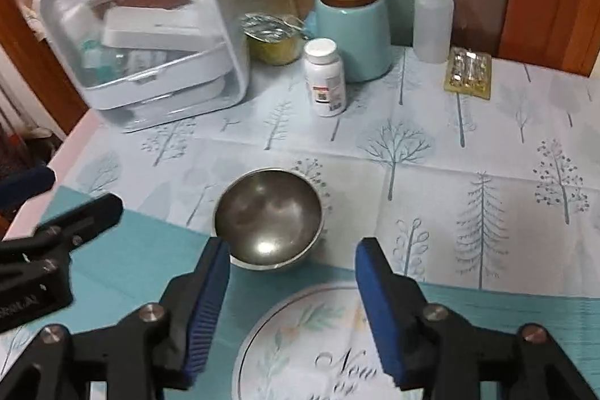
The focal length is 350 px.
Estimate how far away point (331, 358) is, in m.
0.283
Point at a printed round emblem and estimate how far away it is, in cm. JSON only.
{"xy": [325, 383], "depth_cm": 26.9}
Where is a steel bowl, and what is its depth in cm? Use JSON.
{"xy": [269, 219], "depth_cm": 35.8}
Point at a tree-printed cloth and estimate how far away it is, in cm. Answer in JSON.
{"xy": [462, 161], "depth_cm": 39.0}
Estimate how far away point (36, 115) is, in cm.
124.2
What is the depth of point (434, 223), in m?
0.349
